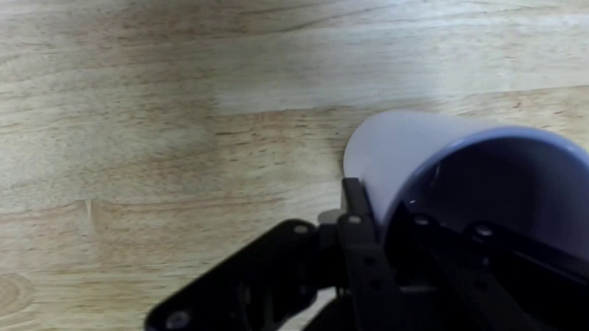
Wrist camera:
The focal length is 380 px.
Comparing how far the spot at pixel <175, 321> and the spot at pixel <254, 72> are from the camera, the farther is the spot at pixel <254, 72>.
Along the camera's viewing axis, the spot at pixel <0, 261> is 0.285 m out.
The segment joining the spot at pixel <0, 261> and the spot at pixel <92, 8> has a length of 0.197 m.
